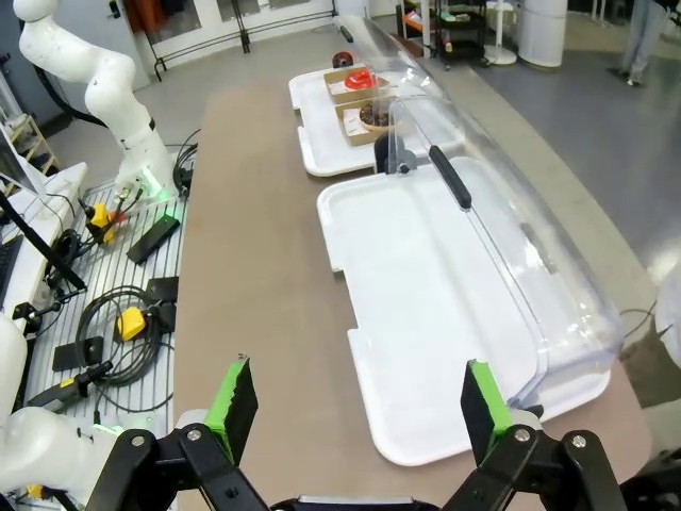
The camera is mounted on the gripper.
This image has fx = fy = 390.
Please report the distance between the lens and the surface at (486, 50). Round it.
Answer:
approx. 2.8 m
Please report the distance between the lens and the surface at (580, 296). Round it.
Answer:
approx. 0.3 m
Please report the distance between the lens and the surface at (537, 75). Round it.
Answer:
approx. 2.6 m
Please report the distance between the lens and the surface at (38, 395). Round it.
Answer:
approx. 0.6 m
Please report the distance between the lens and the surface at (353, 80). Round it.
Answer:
approx. 0.9 m
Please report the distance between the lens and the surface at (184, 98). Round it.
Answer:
approx. 3.1 m
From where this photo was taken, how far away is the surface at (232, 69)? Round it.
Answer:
approx. 3.3 m
